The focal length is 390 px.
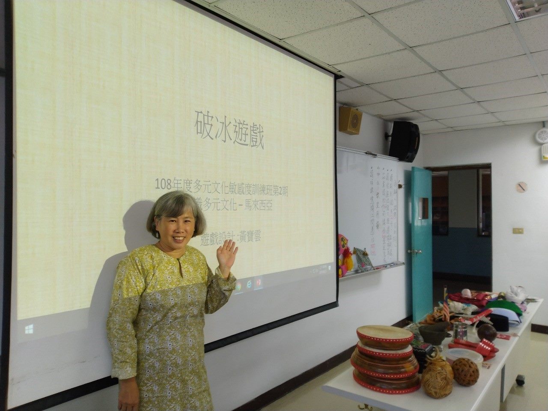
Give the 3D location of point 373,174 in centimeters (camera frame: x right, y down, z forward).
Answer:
(106, -33, 416)

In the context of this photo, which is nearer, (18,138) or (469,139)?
(18,138)

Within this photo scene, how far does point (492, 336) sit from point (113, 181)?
2123 mm

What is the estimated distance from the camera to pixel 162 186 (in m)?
1.77

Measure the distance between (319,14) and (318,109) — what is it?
2.51ft

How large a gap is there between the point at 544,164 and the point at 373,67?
309cm

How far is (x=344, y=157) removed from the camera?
145 inches

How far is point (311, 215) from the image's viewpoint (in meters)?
2.71

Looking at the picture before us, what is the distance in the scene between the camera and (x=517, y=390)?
10.1ft

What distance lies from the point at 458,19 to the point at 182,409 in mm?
2394

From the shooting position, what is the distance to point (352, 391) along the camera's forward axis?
5.36 ft

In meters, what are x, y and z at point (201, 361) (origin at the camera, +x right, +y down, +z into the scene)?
(-0.31, 0.66, 1.63)

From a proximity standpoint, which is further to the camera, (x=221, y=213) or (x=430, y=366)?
(x=221, y=213)

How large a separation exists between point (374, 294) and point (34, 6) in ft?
12.8

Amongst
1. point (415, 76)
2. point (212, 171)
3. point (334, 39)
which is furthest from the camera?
point (415, 76)

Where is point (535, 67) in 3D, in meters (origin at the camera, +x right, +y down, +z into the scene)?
(1.93, -1.02, 2.86)

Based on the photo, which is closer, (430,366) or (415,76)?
(430,366)

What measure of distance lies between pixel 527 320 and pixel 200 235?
2.45m

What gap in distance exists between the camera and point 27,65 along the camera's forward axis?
136cm

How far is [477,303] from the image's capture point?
2.91 metres

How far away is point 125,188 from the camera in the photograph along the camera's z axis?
5.36 feet

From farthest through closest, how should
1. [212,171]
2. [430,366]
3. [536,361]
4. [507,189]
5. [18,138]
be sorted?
[507,189] > [536,361] > [212,171] > [430,366] > [18,138]

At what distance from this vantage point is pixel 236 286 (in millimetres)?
2145
